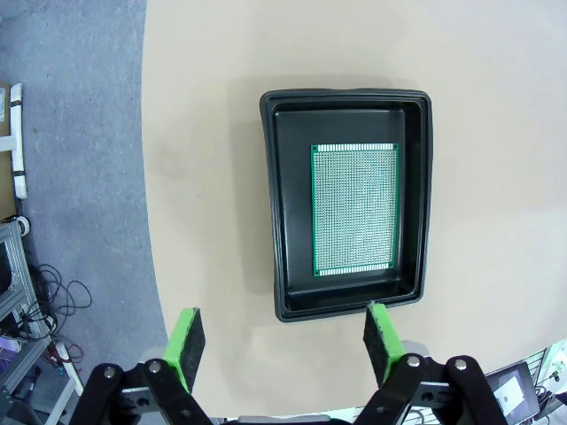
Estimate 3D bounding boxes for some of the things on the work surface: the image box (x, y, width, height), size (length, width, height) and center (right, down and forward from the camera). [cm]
1. black plastic tray: [260, 89, 172, 232]; [19.1, 13.8, 3.2]; [5.6, -0.5, 26.5] cm

